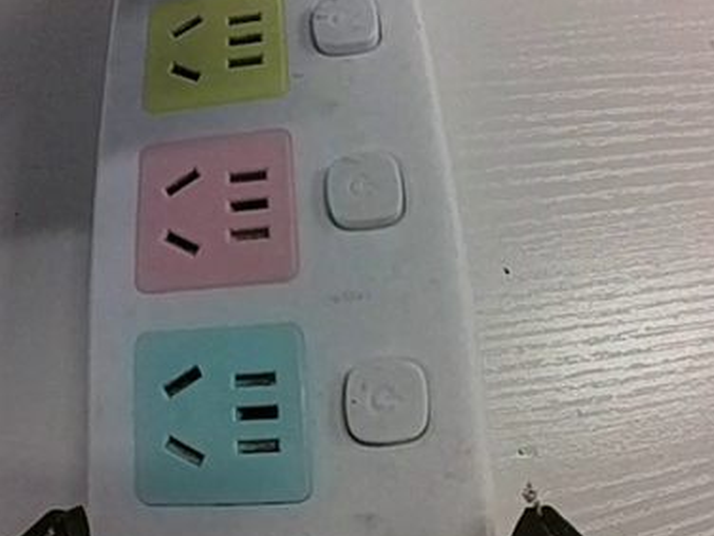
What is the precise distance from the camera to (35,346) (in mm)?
154

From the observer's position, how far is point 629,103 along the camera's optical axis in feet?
0.537

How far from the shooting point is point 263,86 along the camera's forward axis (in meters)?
0.137

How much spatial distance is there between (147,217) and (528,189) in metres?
0.092

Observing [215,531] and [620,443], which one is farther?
[620,443]

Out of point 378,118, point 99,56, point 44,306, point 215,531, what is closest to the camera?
point 215,531

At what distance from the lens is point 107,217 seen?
131mm

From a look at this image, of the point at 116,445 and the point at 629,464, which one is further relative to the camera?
the point at 629,464

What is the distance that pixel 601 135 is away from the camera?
16.1cm

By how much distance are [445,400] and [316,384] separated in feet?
0.078

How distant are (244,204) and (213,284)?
18 mm

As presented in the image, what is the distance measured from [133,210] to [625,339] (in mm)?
117

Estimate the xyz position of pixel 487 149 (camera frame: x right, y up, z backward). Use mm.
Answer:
(34, 30, -162)

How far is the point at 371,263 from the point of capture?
0.125 meters

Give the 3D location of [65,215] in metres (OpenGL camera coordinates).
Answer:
(-0.080, 0.014, -0.164)

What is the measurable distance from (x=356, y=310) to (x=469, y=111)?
7.2cm

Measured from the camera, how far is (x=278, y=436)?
116 millimetres

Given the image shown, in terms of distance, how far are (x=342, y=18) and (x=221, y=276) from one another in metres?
0.065

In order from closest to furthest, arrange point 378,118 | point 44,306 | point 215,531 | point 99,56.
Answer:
point 215,531 → point 378,118 → point 44,306 → point 99,56

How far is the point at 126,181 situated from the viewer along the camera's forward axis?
0.133 metres

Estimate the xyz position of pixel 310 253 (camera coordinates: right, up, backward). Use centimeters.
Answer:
(-0.9, 0.3, -12.6)

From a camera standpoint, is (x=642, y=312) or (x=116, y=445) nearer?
(x=116, y=445)

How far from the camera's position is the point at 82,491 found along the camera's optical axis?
5.63 inches
